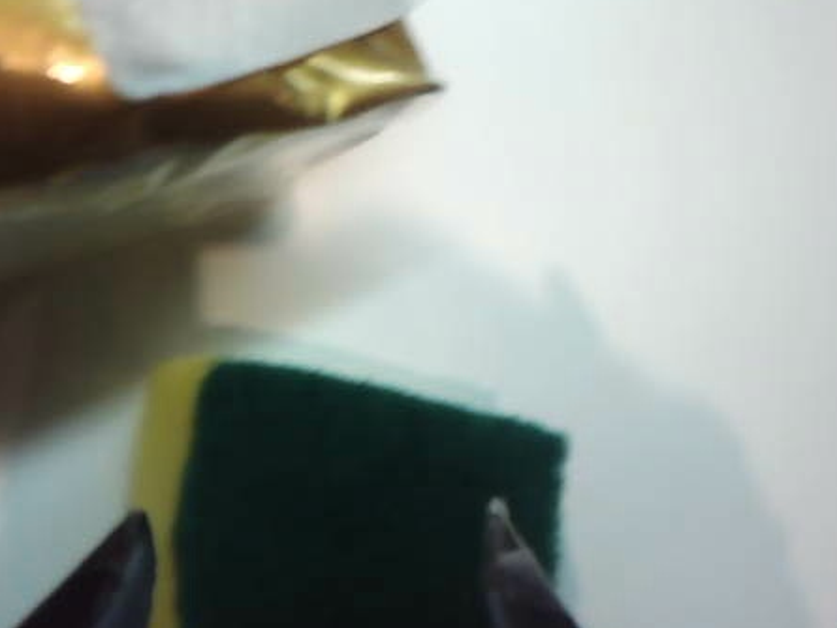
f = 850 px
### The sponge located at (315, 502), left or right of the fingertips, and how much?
3 mm to the left

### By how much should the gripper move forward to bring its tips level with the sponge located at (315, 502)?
roughly 23 mm

